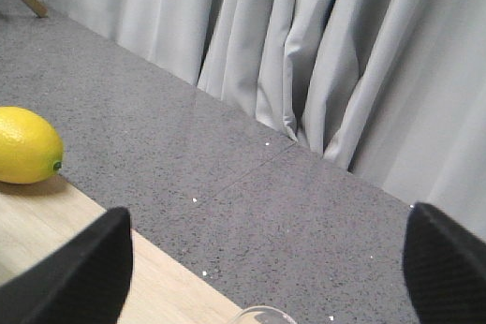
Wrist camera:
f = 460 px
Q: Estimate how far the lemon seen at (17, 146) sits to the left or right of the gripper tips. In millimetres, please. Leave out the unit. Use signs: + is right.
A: -215
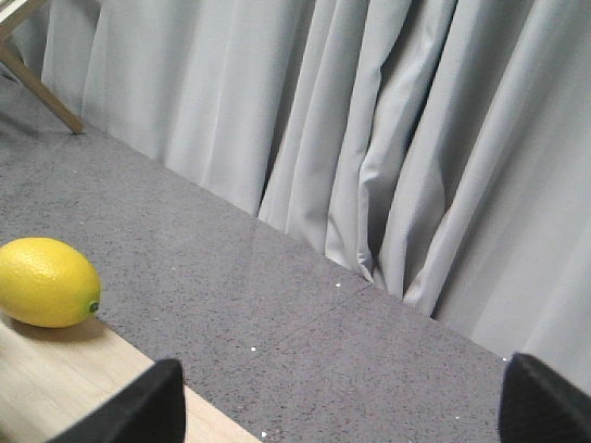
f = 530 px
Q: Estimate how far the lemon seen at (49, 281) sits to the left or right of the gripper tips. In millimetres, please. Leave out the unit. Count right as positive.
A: -216
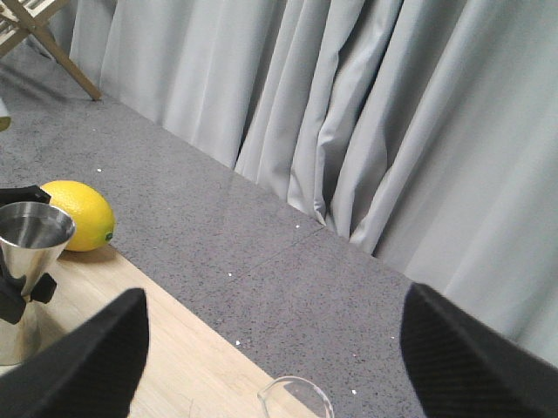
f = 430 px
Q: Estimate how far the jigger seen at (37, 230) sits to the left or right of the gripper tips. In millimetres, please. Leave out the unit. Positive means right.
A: -161
